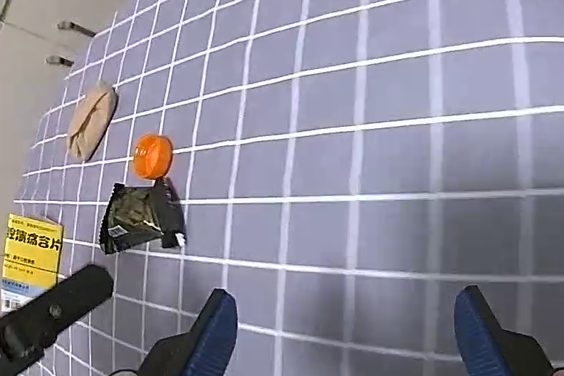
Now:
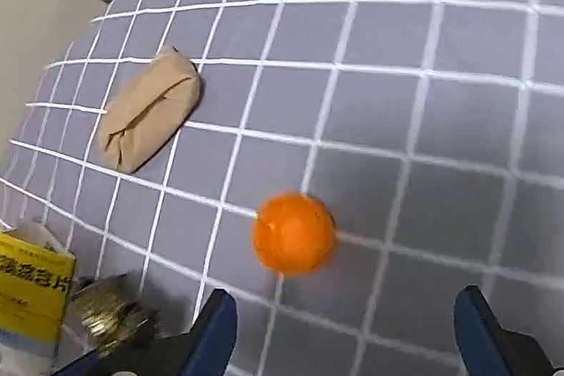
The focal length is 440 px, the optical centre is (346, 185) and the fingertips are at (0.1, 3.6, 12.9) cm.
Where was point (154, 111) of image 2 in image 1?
[92, 118]
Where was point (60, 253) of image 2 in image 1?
[53, 224]
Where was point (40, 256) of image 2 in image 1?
[41, 226]
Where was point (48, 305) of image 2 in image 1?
[48, 261]
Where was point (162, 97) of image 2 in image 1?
[95, 108]
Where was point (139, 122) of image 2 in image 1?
[85, 127]
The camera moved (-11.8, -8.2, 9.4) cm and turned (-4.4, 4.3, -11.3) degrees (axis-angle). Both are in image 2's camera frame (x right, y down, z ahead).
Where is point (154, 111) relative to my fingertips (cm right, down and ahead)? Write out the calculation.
Match in image 1: (92, 118)
Lens distortion: too large to triangulate
Estimated depth ~ 19.3 cm
Right of the camera ~ -9.1 cm
Down from the camera ~ -3.5 cm
From the fingertips = (right, down, depth) - fingertips = (-9.1, -3.5, 19.3) - (0.1, 3.6, 12.9) = (-9.2, -7.1, 6.4) cm
Between the fingers? no
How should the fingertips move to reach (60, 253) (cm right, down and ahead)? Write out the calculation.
Match in image 1: (53, 224)
Lens distortion: too large to triangulate
Estimated depth ~ 21.1 cm
Right of the camera ~ -16.4 cm
Down from the camera ~ 4.0 cm
From the fingertips = (right, down, depth) - fingertips = (-16.4, 4.0, 21.1) - (0.1, 3.6, 12.9) = (-16.5, 0.4, 8.2) cm
Between the fingers? no
